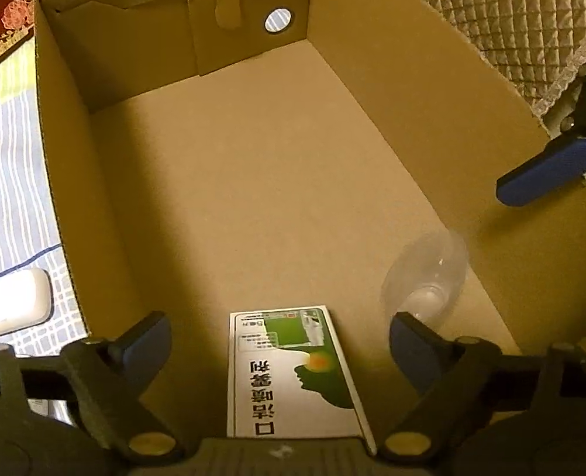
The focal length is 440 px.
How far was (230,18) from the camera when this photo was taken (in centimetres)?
30.3

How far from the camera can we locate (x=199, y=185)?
11.84 inches

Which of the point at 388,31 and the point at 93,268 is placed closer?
the point at 93,268

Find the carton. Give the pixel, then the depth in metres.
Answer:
(431, 32), 0.218 metres

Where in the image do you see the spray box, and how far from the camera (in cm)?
(291,365), 19.6 cm

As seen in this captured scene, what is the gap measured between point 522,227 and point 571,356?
0.475ft

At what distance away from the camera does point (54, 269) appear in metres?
0.271

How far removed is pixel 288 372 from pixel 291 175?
0.157 metres

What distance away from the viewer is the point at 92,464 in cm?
5.1

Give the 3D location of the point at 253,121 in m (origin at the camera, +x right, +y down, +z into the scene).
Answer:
(-0.030, -0.089, 0.326)

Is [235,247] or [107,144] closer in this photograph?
[235,247]

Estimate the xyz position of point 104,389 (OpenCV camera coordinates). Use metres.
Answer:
(-0.038, 0.031, 0.078)

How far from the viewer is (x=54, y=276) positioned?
0.268 m

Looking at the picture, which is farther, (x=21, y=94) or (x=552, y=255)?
(x=21, y=94)

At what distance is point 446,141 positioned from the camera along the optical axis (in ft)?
0.832

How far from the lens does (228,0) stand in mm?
288

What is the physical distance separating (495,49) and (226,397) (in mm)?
698

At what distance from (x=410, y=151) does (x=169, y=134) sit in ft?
0.592

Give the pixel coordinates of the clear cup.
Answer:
[426, 279]

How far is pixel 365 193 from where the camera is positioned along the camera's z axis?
0.304 metres
